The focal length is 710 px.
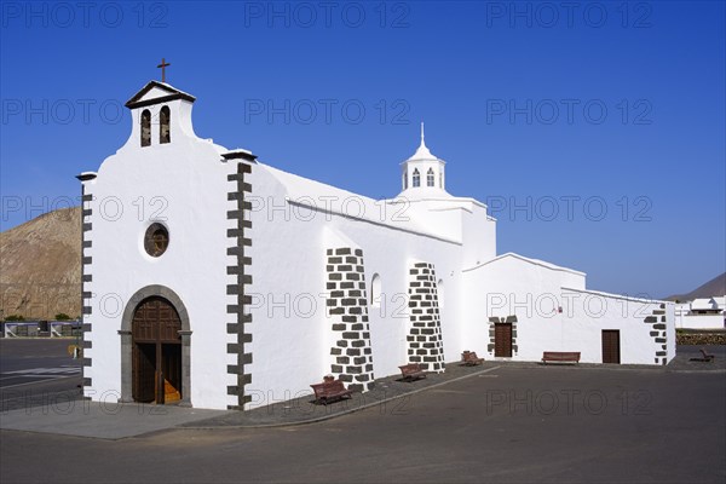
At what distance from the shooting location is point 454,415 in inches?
658

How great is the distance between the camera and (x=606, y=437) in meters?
13.8

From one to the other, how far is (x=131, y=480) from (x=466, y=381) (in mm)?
15333

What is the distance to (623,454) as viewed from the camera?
12156 mm

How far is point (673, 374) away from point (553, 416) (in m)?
11.7

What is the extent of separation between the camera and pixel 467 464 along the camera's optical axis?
37.6ft

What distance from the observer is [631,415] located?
16453 millimetres

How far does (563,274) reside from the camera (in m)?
30.6

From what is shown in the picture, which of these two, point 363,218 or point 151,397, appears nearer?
point 151,397

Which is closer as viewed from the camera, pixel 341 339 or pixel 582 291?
pixel 341 339

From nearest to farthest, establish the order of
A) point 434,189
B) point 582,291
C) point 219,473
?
point 219,473 < point 582,291 < point 434,189

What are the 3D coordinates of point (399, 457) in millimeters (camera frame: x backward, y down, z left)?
(-11984, 3638, -622)

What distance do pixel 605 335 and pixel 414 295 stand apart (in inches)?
342

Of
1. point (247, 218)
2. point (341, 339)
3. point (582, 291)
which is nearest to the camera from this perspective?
point (247, 218)

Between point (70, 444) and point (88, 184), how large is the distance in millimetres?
9088

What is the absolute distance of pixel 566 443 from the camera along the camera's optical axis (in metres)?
13.2

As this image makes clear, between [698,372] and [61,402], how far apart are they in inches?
858

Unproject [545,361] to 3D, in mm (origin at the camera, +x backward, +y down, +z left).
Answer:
(-29703, 4976, -7602)

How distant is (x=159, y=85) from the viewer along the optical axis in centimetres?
1883

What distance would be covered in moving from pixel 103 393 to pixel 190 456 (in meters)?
8.31

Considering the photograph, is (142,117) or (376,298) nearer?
(142,117)

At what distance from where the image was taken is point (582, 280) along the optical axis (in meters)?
34.2

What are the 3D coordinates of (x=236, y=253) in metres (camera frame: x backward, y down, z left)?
(-17.47, 0.28, 3.10)
